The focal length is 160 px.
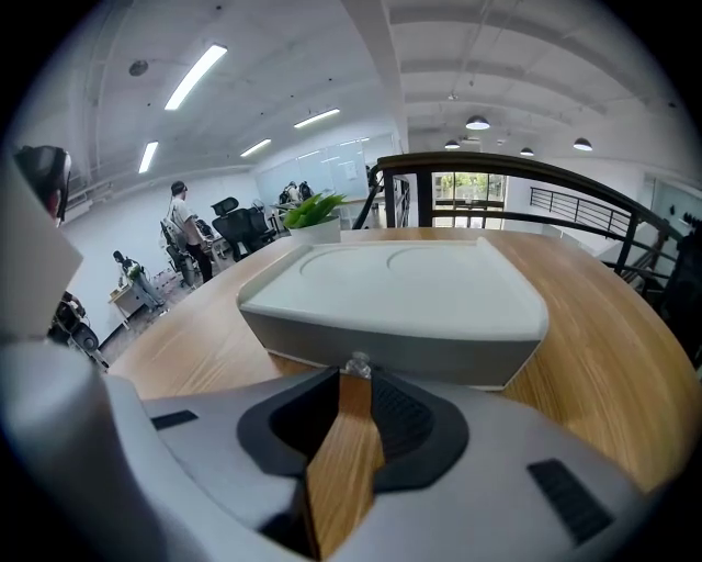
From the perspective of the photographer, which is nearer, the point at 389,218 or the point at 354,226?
the point at 389,218

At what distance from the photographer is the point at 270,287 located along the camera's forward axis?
16.9 centimetres

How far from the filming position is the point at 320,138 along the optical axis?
362.9cm

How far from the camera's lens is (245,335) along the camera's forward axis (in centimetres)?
21.5

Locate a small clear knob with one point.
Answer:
(359, 366)

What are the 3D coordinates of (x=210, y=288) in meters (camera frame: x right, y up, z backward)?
(-0.413, -0.006, -0.395)

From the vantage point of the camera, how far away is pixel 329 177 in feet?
13.582

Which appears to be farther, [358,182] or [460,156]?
[358,182]

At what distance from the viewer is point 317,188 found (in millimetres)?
4346

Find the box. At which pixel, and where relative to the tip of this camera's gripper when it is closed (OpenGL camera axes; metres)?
(406, 291), offset (0.050, 0.049, -0.021)

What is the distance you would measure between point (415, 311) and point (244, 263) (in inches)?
23.48

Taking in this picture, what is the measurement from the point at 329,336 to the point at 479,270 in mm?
144

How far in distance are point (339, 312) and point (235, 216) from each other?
6.822 feet

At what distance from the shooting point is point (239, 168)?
405.5 centimetres

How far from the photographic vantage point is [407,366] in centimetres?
11.3

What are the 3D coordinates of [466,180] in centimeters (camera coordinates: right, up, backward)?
(339.9, 313.3, -382.8)

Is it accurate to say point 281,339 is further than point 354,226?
No

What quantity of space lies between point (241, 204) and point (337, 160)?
326.6cm

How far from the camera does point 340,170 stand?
4014 mm
